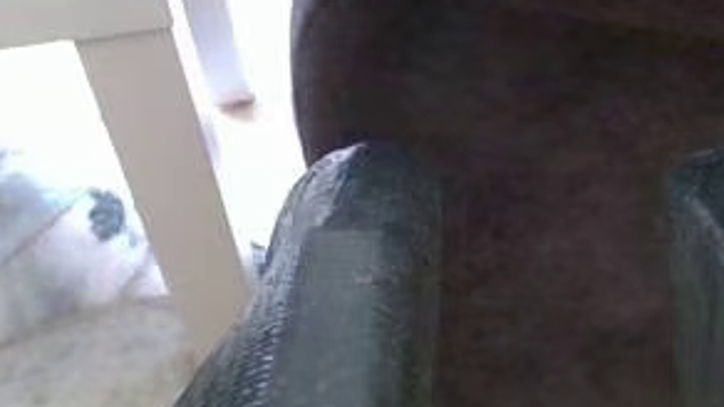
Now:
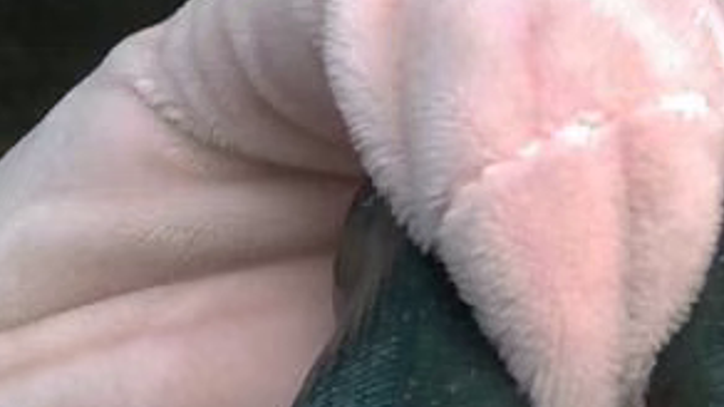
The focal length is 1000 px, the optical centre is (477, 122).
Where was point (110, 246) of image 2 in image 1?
out of view
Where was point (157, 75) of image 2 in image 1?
out of view
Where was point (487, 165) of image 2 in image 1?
out of view
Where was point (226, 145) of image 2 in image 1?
out of view
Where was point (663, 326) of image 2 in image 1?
out of view
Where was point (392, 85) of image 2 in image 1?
out of view
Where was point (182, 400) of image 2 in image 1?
out of view
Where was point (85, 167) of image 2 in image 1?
out of view
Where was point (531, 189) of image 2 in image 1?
out of view
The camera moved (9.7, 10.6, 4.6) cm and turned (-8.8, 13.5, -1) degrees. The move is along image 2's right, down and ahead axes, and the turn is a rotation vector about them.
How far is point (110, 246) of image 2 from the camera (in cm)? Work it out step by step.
Match in image 1: out of view, so can't triangulate
Estimated depth ≈ 11.3 cm
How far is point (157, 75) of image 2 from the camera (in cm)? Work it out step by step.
Match in image 1: out of view, so can't triangulate
Estimated depth ≈ 11.3 cm
